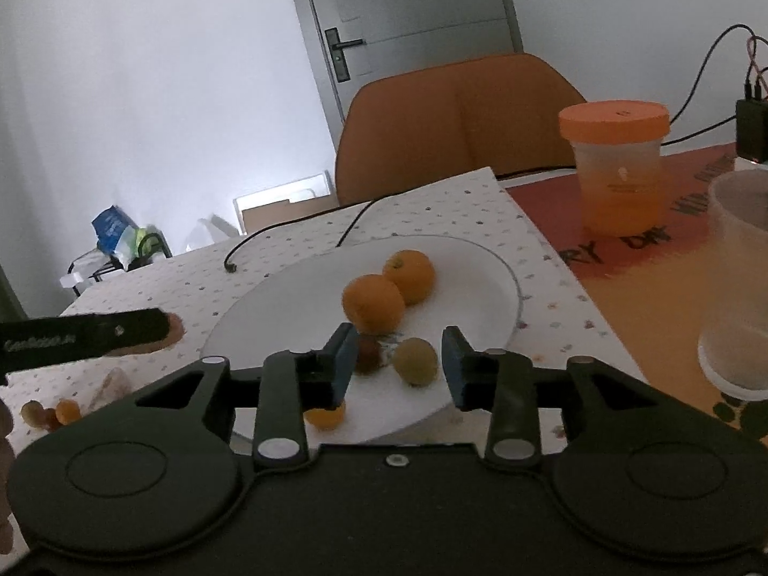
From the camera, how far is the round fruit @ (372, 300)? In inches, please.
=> About 9.8 in.
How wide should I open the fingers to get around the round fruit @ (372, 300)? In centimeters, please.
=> Around 3.8 cm, I'd say.
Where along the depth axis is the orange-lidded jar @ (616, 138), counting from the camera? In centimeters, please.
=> It's roughly 26.7 cm from the lens.
